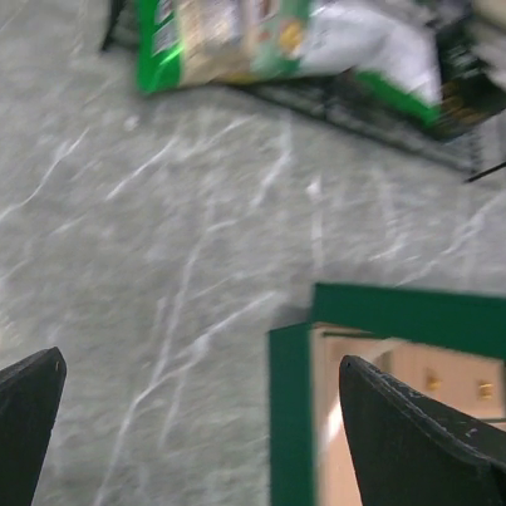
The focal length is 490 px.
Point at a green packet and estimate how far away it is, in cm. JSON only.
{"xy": [199, 43], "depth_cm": 33.6}
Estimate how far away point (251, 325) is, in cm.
40.4
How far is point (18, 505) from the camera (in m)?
0.12
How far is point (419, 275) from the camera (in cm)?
50.4
